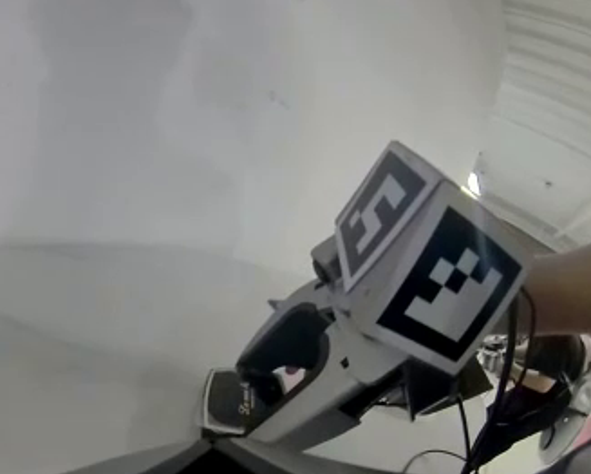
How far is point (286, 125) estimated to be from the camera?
0.56m

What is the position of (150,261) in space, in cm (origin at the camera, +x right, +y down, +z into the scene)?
(-21.6, 3.0, 37.6)

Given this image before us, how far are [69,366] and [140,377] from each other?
0.198 feet

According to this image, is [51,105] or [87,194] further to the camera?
[87,194]

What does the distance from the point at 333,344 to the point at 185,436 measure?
0.12 metres

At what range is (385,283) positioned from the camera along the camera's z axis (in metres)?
0.11

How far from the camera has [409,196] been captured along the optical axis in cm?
12.0

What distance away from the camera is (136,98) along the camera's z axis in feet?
1.09

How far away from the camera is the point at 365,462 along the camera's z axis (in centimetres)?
21.1

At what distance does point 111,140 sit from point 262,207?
0.34 metres

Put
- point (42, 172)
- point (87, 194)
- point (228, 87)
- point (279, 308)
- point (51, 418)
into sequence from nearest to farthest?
point (51, 418) < point (279, 308) < point (42, 172) < point (87, 194) < point (228, 87)

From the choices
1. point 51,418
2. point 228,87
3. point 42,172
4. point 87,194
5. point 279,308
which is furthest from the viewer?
point 228,87

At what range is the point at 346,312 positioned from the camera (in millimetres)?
153

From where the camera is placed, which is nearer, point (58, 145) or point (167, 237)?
point (58, 145)

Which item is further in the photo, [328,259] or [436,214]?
[328,259]

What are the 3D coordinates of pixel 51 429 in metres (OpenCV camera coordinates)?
(-0.144, 0.116, 0.092)

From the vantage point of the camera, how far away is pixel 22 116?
0.722ft

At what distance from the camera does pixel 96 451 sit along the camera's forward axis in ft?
0.33

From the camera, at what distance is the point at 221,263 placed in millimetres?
503

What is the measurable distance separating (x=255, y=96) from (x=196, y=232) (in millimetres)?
267

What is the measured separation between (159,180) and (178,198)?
0.05 m

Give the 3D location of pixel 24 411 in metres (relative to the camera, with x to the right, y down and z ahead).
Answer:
(-0.166, 0.106, 0.089)

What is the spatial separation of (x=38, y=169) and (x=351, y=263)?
1.233ft
